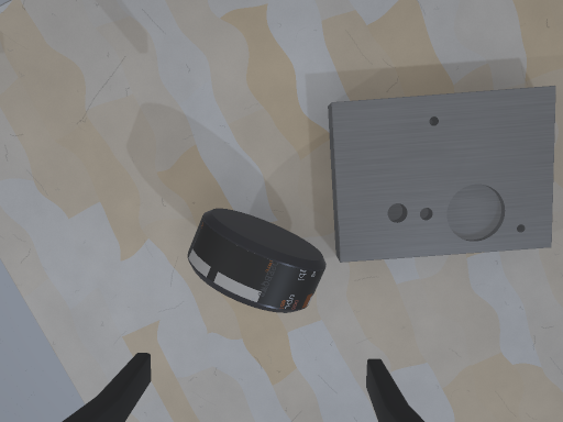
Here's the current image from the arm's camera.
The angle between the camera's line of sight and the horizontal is 82 deg.
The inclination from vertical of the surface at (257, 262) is 89 deg.
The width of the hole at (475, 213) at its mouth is 0.040 meters.
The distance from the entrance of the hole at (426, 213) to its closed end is 0.008 meters.
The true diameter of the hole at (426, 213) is 0.009 meters.
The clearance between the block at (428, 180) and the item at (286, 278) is 0.016 meters.
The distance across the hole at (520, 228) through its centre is 0.006 meters.
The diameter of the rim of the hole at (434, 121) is 0.006 meters.
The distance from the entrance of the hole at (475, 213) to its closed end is 0.004 meters.
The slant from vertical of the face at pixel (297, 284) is 53 deg.
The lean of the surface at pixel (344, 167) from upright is 90 deg.
